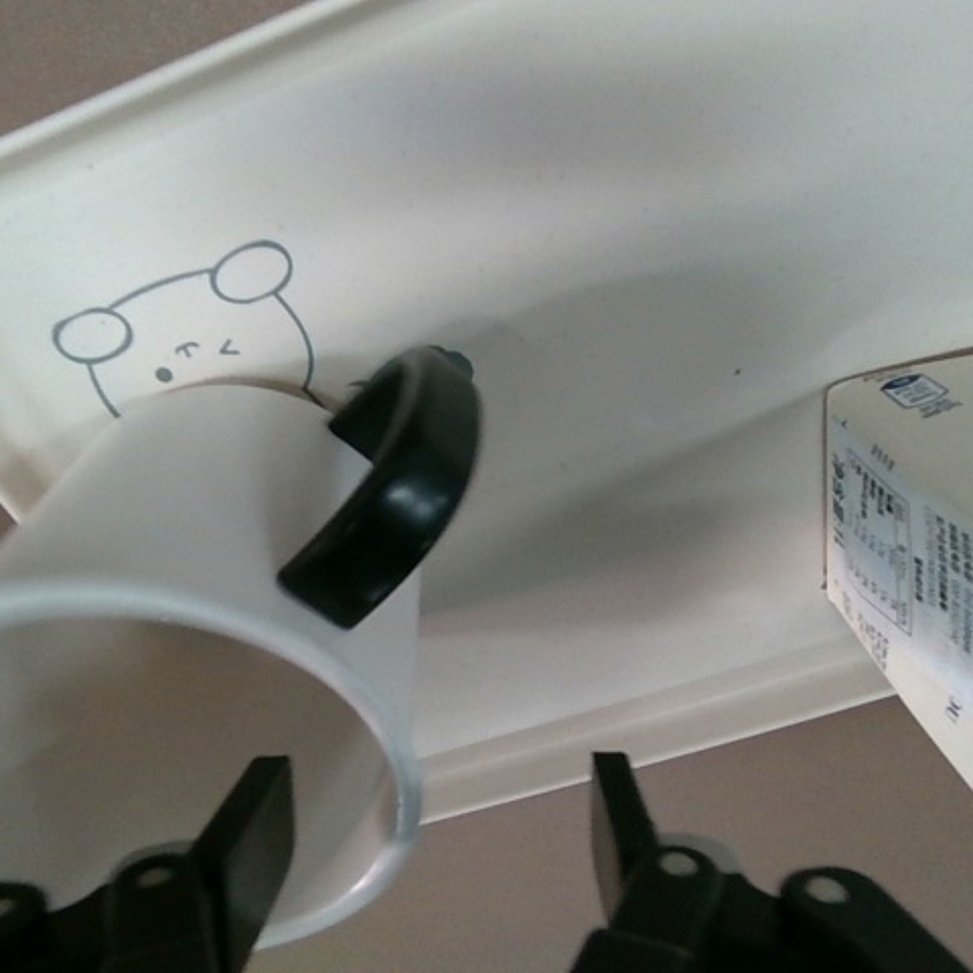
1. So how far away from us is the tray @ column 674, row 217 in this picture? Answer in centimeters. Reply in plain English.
Along the camera's viewing axis, the tray @ column 674, row 217 is 17.4 centimetres out.
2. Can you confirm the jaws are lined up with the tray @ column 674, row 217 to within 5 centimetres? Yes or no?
No.
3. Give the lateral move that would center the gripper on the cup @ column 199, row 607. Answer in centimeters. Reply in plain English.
Taken left-right from the claw, the cup @ column 199, row 607 is located 3.2 centimetres to the left.
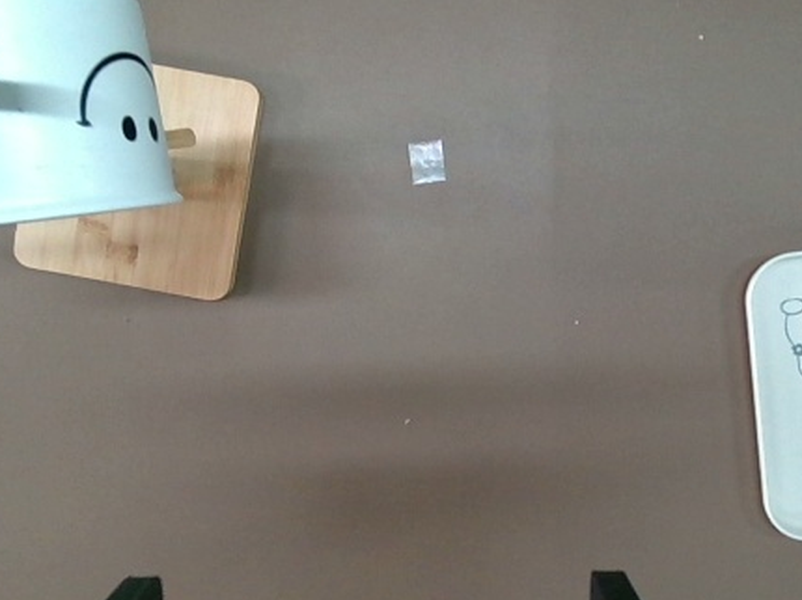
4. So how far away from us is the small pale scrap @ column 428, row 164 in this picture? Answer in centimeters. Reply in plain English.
Along the camera's viewing axis, the small pale scrap @ column 428, row 164 is 53.0 centimetres out.
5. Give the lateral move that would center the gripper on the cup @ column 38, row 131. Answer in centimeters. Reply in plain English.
Taken left-right from the claw, the cup @ column 38, row 131 is located 12.2 centimetres to the left.
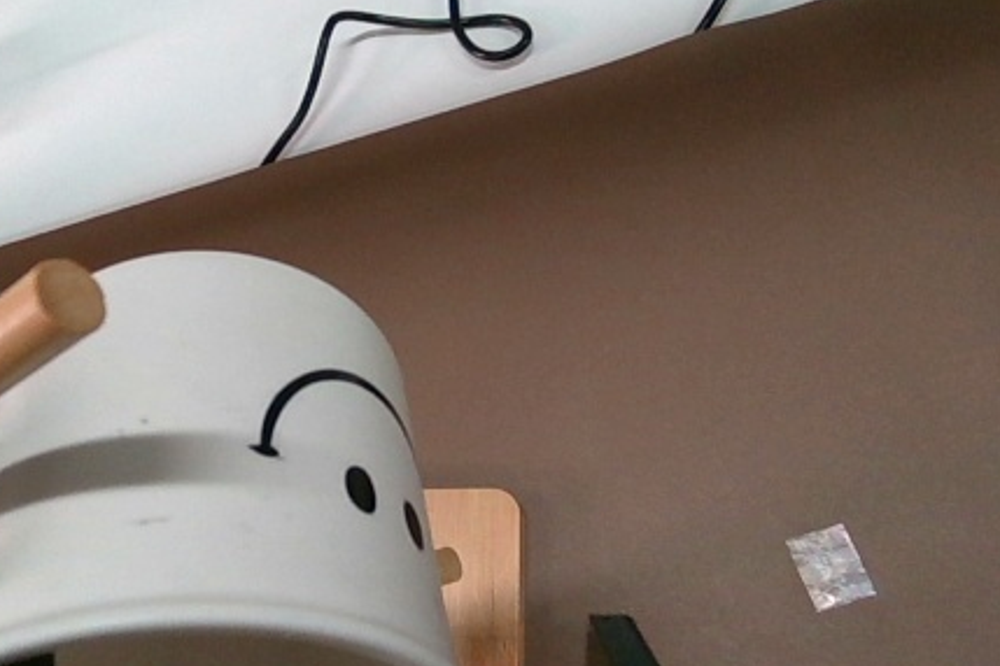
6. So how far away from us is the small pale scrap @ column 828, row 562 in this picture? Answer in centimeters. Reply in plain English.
Along the camera's viewing axis, the small pale scrap @ column 828, row 562 is 36.5 centimetres out.
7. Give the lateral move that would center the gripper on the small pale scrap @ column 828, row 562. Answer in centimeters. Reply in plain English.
Taken left-right from the claw, the small pale scrap @ column 828, row 562 is located 19.1 centimetres to the right.
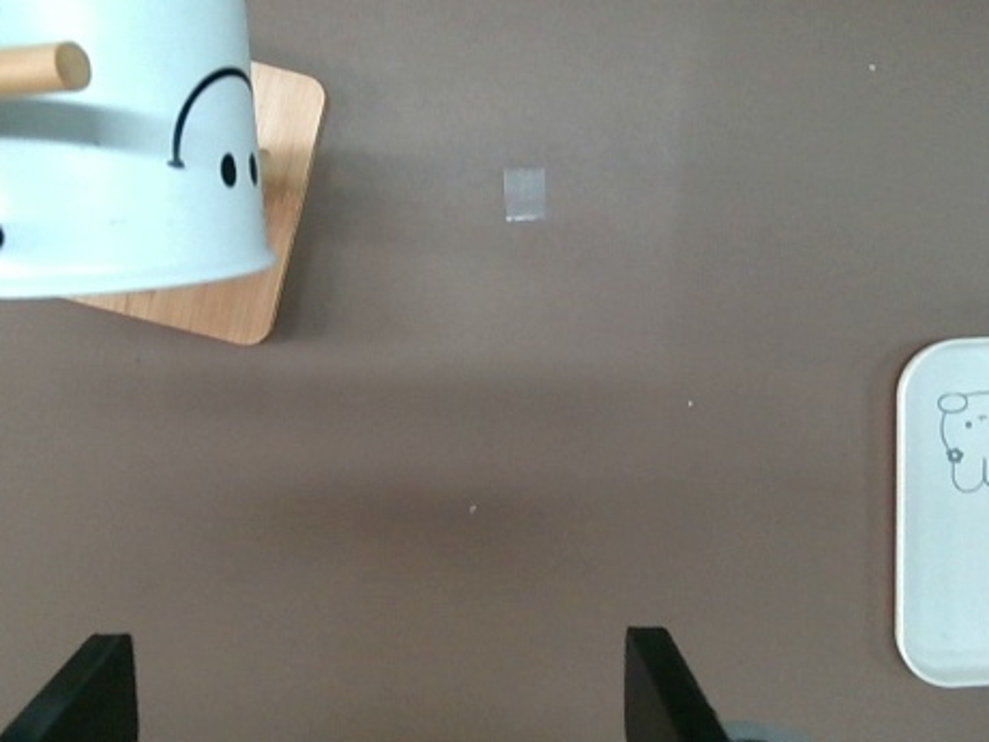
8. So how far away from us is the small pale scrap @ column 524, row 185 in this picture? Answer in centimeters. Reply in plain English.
Along the camera's viewing axis, the small pale scrap @ column 524, row 185 is 49.3 centimetres out.
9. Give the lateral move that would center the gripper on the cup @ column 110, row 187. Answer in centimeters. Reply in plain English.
Taken left-right from the claw, the cup @ column 110, row 187 is located 7.1 centimetres to the left.
